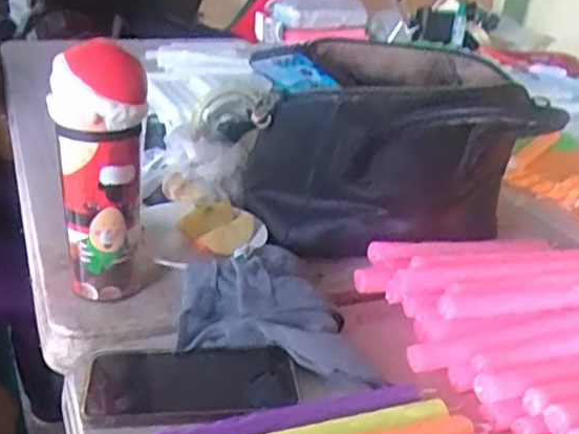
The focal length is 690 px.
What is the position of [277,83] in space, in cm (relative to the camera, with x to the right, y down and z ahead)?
(-1.2, -13.0, 67.4)

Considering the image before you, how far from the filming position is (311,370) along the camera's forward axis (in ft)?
1.792

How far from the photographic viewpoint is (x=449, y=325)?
565 millimetres

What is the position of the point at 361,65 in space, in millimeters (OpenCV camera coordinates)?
(75, -159, 728)

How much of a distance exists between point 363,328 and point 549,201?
0.422 meters

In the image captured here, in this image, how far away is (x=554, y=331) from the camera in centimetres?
56.5

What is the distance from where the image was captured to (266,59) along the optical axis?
0.643 meters

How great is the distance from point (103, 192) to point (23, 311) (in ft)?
1.889

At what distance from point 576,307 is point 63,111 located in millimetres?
456

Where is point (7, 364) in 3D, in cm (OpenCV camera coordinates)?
(-47.0, 24.6, 113.1)

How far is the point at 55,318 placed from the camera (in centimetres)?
59.6

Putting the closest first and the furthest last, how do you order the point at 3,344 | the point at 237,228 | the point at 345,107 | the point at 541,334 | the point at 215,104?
the point at 541,334
the point at 345,107
the point at 237,228
the point at 215,104
the point at 3,344

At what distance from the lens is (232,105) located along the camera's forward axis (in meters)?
0.826

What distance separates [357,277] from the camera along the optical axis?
2.129ft

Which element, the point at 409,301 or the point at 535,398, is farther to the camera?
the point at 409,301

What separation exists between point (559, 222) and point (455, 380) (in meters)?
0.418

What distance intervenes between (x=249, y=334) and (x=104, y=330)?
0.421 feet

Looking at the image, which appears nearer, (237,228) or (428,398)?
(428,398)

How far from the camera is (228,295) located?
62.1cm

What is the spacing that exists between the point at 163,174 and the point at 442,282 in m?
0.335

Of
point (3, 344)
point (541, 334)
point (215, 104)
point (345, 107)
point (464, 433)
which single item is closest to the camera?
point (464, 433)

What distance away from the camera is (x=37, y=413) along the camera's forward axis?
130.8cm

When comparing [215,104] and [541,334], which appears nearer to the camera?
[541,334]
